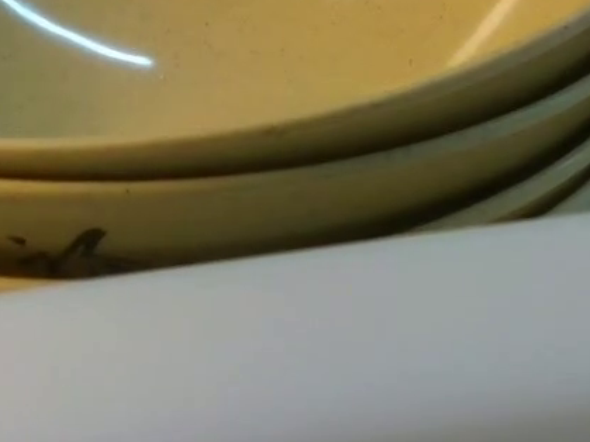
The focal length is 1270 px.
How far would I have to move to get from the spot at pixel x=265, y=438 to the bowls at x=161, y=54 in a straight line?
27.6 cm.
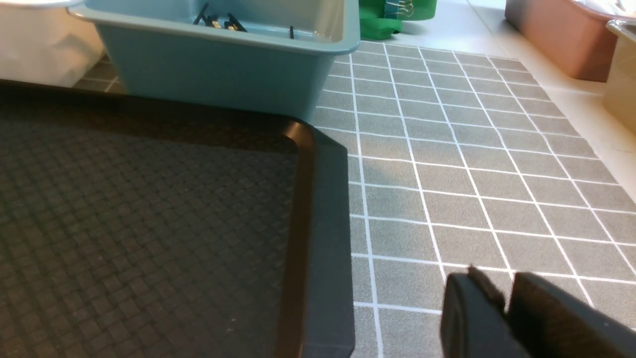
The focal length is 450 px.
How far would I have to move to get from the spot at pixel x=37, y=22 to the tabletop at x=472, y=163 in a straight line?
42.5 cm.
